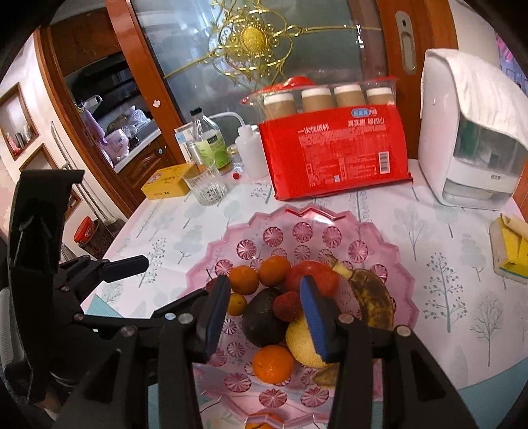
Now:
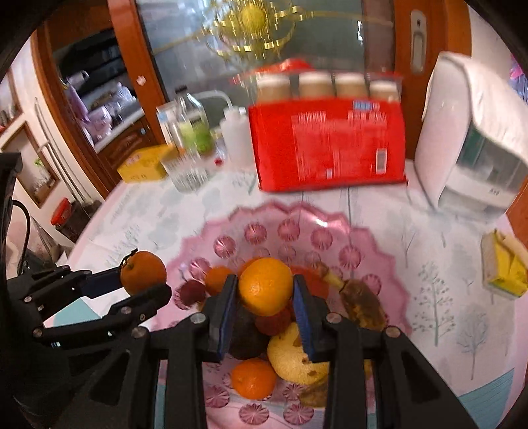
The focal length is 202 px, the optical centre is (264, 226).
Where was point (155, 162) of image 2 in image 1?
[177, 179]
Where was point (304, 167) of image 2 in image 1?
[313, 175]
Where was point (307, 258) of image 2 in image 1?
[319, 254]
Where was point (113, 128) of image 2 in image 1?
[131, 149]
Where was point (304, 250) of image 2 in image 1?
[317, 248]
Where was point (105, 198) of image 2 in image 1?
[127, 216]
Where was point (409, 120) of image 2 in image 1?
[408, 120]
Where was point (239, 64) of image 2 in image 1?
[246, 83]
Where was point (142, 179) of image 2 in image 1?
[165, 195]
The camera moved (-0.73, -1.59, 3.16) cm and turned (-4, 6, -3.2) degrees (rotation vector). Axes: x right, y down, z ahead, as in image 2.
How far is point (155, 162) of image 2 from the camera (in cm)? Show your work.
Same point in image 1: (177, 179)
Lens distortion: too large to triangulate
Depth by eye ≈ 43.5 cm
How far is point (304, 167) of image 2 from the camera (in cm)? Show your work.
Same point in image 1: (313, 175)
Lens distortion: small
Corrected for the turn = (313, 175) rotated by (4, -6, 3.2) degrees = (295, 163)
Shift in x = 295 - 304 = -9 px, too small to triangulate
Depth by eye ≈ 31.2 cm
